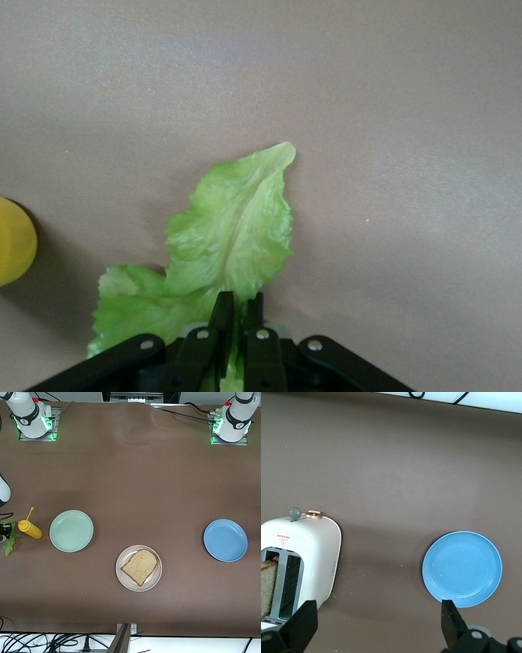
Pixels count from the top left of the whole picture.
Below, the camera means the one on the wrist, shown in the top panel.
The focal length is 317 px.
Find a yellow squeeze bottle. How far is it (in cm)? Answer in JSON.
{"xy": [16, 240], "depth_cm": 14.7}
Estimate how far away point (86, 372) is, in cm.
9.7
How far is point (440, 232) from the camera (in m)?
0.17
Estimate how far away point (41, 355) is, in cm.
17.1
